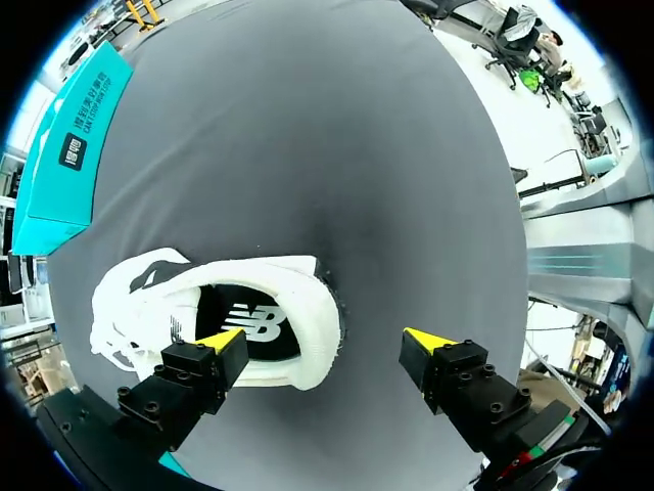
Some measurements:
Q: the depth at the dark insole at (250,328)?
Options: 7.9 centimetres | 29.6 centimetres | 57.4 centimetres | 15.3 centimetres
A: 15.3 centimetres
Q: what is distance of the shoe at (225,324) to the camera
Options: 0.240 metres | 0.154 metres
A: 0.154 metres
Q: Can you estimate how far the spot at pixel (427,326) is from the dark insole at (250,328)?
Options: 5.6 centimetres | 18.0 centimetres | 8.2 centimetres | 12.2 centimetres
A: 18.0 centimetres
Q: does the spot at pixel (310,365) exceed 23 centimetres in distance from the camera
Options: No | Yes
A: No
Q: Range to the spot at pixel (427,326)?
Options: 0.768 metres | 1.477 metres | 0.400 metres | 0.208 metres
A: 0.208 metres
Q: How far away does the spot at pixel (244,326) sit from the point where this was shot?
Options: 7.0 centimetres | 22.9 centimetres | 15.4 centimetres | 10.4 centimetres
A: 15.4 centimetres
